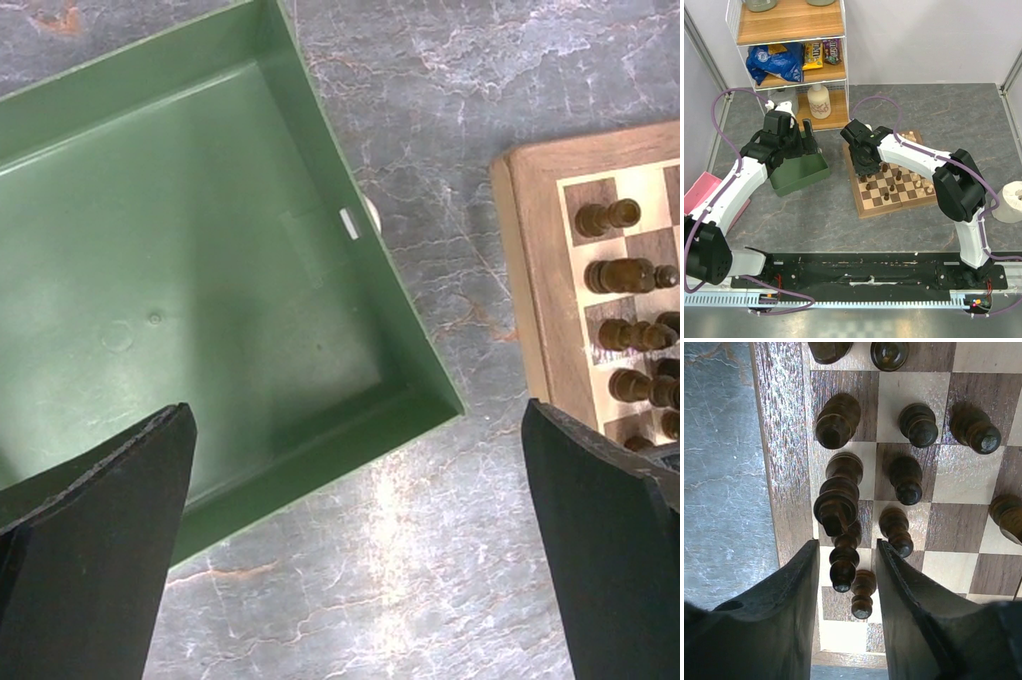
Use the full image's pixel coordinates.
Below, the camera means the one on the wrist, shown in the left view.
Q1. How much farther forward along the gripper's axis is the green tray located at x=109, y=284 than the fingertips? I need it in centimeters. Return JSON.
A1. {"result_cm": 11.6}

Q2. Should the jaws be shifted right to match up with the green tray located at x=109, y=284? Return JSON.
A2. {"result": false}

